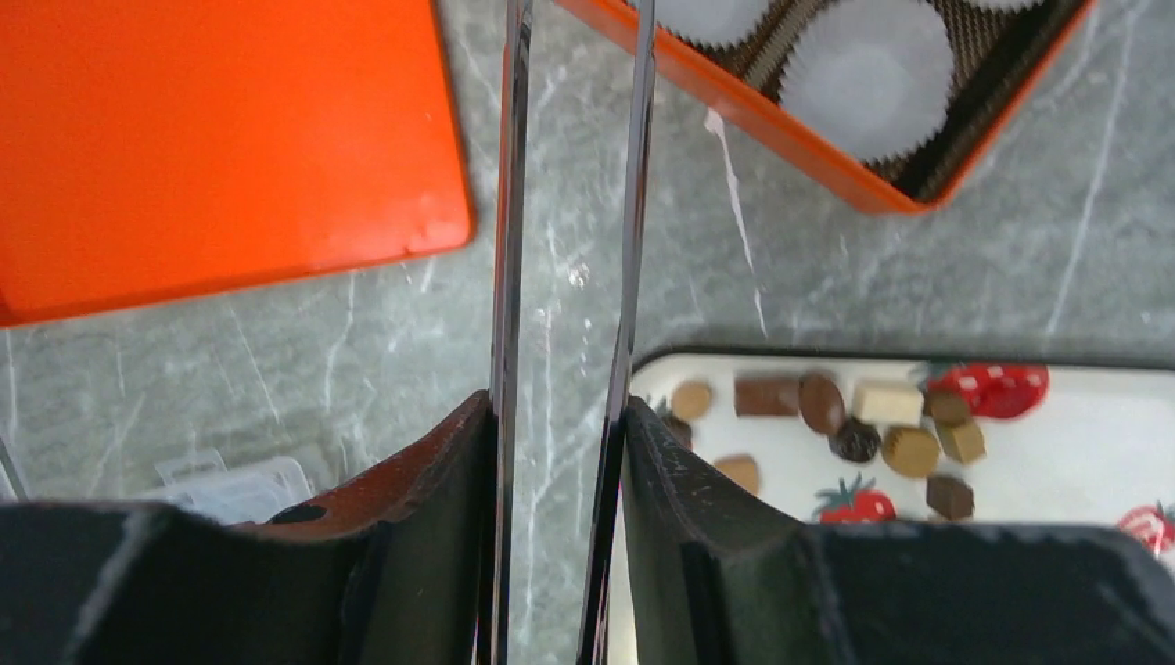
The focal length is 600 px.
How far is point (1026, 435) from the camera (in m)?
0.352
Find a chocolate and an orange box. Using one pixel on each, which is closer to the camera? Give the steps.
Chocolate: pixel (822, 402), depth ~ 34.2 cm
Orange box: pixel (687, 68), depth ~ 28.7 cm
Depths: 28.7 < 34.2
Answer: orange box
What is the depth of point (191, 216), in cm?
36.3
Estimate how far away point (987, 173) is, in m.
0.330
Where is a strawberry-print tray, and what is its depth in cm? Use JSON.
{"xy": [1074, 423], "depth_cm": 34.8}
